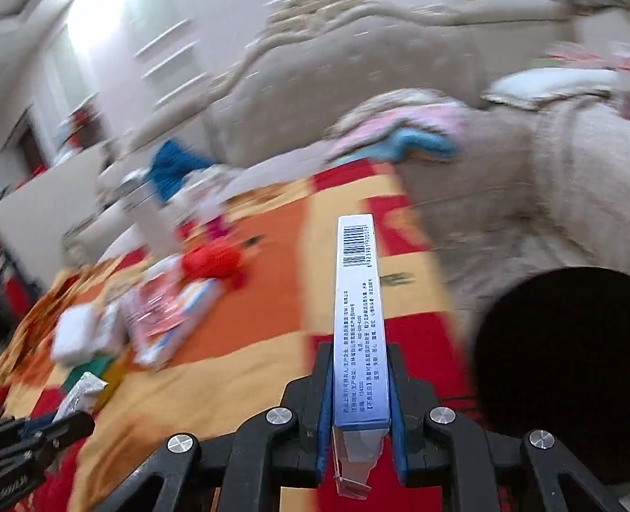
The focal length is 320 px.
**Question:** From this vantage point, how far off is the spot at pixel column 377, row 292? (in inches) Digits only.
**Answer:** 4.7

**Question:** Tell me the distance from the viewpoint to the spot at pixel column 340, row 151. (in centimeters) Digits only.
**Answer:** 109.3

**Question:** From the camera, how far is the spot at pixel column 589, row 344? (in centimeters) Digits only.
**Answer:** 21.8

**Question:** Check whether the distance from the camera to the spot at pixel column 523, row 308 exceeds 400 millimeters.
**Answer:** No.

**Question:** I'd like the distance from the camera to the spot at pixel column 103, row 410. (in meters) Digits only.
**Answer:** 0.268

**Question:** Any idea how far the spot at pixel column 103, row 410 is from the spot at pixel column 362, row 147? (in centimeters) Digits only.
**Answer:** 101.9

